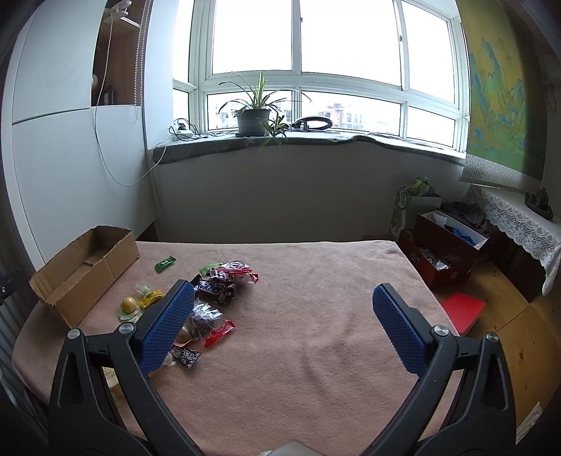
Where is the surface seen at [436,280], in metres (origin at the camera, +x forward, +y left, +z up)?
(0.604, -0.545, -0.208)

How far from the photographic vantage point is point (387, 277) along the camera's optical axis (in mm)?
354

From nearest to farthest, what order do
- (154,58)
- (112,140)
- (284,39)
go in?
(112,140)
(154,58)
(284,39)

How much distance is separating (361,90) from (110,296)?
1766 mm

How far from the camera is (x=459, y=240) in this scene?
0.559 meters

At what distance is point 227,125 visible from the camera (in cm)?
144.5

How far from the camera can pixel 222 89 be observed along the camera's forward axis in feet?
4.237

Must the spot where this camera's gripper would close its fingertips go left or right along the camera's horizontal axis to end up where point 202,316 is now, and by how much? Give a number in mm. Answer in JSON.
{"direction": "left", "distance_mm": 107}

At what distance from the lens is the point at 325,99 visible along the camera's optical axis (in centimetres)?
137.1

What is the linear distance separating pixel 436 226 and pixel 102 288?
38.39 inches

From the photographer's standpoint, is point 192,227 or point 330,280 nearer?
point 330,280

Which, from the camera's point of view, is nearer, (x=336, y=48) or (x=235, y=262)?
(x=235, y=262)

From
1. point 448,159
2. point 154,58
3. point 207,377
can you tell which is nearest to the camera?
point 207,377

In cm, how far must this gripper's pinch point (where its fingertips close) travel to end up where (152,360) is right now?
8.8

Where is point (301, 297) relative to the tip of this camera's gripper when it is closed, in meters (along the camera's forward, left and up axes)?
(0.196, -0.029, -0.082)

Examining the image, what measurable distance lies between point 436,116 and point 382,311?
2076mm

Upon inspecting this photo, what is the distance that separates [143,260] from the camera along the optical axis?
1.287ft

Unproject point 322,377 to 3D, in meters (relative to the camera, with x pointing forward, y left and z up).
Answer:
(0.197, -0.046, -0.177)

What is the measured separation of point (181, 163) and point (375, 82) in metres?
1.488

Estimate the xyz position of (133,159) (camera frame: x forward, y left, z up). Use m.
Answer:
(0.674, 0.582, 0.244)

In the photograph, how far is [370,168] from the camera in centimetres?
82.5

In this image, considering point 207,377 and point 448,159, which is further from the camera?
point 448,159

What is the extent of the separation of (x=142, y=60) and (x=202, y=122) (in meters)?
0.821

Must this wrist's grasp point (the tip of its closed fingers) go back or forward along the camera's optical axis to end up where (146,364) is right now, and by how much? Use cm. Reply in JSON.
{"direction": "back", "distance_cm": 7.4}

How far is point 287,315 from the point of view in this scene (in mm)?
293

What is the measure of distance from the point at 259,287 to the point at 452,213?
94.4cm

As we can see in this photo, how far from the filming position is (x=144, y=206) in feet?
2.566
